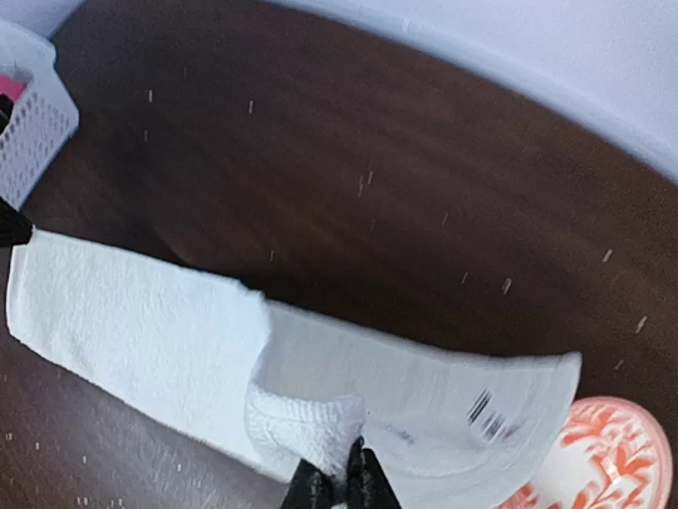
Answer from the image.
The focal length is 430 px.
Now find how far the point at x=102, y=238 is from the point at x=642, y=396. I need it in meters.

My estimate is 0.492 meters.

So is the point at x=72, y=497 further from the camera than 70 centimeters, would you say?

No.

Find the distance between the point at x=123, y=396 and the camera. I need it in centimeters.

Close to 32.0 centimeters.

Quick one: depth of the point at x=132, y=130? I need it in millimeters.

I'd say 414 millimeters.

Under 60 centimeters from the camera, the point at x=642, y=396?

Yes.

